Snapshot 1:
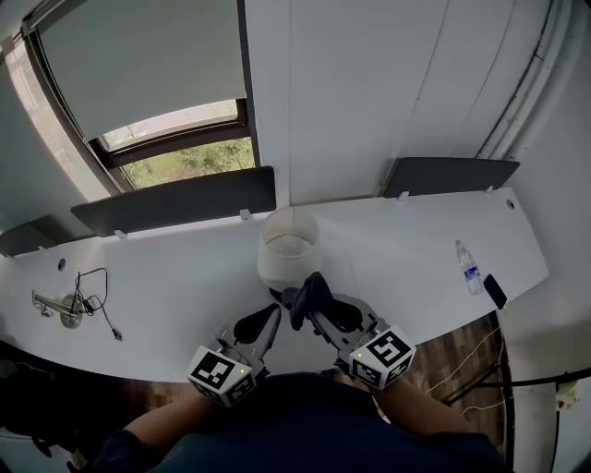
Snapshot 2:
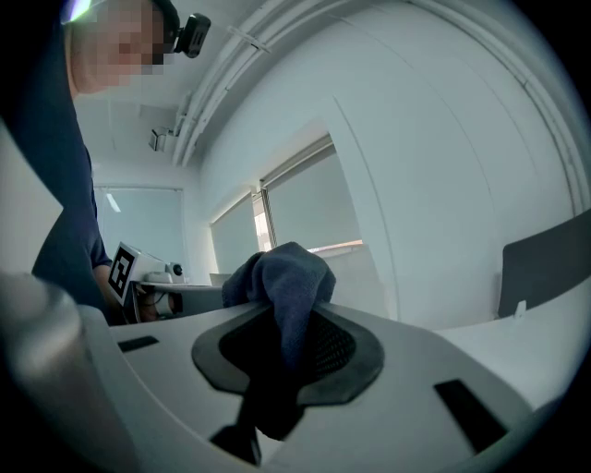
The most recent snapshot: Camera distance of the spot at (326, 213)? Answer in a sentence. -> Looking through the camera, the spot at (326, 213) is about 0.823 metres away.
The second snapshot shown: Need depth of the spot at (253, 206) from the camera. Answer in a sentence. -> The range from the camera to the spot at (253, 206) is 1.225 metres.
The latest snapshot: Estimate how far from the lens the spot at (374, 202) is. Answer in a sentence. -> The z-distance from the camera to the spot at (374, 202) is 0.487 metres.
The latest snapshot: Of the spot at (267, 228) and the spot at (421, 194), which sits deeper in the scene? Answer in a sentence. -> Checking the spot at (267, 228) against the spot at (421, 194), the farther from the camera turns out to be the spot at (267, 228).
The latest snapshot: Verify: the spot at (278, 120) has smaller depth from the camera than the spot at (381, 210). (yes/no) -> No.
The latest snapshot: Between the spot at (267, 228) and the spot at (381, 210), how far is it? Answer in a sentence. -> Measured in 3D, the distance from the spot at (381, 210) to the spot at (267, 228) is 0.909 metres.
